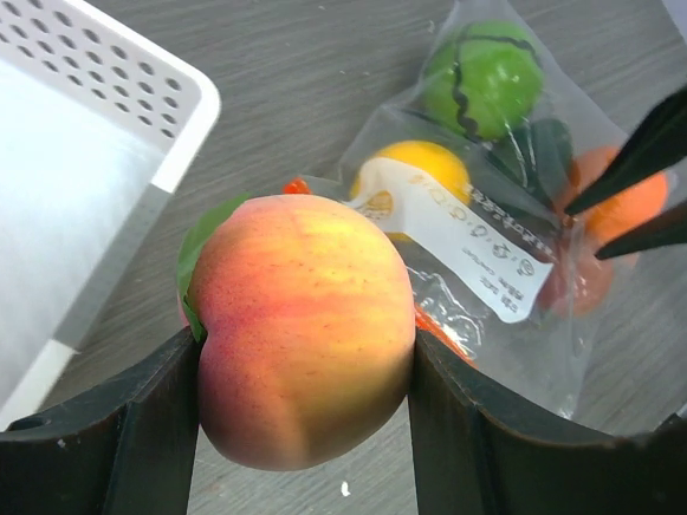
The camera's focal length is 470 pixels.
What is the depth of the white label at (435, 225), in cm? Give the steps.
Real size ≈ 13.1 cm
Edge pixels: (360, 171), (535, 298)
Apparent size = √((535 - 360)² + (298 - 171)²) = 216 px
Distance from the camera = focal length · real size / apparent size = 470 · 13.1 / 216 = 28.5 cm
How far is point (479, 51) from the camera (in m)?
0.310
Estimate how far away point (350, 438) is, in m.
0.123
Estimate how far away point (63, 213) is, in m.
0.272
